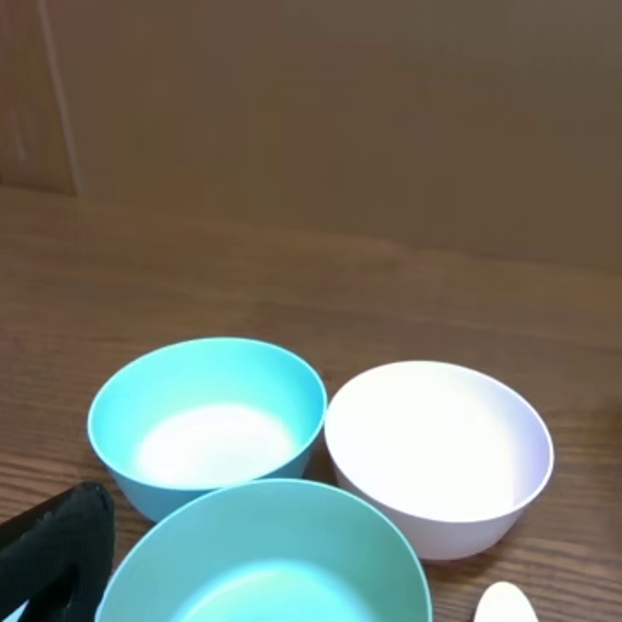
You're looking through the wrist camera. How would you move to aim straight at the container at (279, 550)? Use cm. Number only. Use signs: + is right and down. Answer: [-5.2, 13.9]
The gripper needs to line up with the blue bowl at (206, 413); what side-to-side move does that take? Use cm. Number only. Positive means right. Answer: -11.6
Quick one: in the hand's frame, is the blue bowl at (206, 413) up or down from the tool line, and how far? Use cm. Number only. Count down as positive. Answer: 13.7
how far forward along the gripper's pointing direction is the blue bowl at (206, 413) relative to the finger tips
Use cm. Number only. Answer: 21.3
